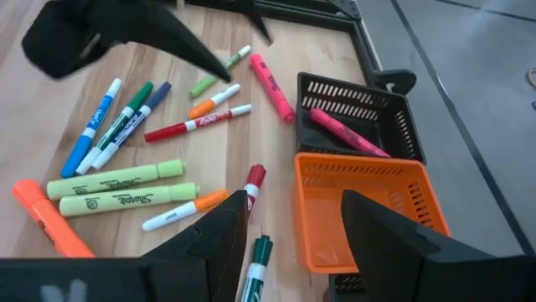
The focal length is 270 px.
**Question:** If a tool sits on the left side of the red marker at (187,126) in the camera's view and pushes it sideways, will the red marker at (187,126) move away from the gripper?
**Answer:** no

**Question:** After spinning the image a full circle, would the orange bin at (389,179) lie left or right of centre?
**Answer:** right

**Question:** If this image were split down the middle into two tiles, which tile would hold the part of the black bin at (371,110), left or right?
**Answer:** right

